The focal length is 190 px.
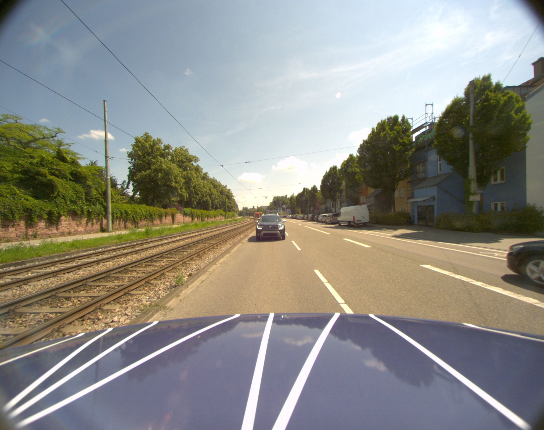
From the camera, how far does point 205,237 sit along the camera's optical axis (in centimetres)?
1560

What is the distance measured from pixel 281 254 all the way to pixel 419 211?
19543 millimetres

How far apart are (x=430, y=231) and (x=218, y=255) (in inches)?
667

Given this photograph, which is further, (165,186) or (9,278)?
(165,186)

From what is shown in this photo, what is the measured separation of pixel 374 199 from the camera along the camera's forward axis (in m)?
29.3

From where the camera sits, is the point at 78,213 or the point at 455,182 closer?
the point at 78,213

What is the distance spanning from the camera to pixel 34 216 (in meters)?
11.8

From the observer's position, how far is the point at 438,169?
64.1ft

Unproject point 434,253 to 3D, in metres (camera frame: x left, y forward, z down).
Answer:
(-6.47, 7.67, 1.55)

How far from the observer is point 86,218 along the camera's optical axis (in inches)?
606

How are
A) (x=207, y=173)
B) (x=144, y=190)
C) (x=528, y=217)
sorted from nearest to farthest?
(x=528, y=217), (x=144, y=190), (x=207, y=173)

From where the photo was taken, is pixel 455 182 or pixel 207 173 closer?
pixel 455 182

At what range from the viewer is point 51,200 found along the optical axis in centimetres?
1288

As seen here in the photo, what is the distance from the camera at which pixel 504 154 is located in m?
12.5

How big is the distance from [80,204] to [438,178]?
31545mm

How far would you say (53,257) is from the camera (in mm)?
7661

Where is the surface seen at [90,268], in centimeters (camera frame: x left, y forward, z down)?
(616, 656, 180)

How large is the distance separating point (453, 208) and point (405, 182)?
9066 millimetres

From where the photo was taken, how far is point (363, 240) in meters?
11.3

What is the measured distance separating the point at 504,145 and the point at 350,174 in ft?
75.7

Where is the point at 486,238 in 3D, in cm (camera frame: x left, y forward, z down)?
(-1327, 1193, 144)

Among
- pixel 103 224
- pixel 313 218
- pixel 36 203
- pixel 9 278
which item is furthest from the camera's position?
pixel 313 218

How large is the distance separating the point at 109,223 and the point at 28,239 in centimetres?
541
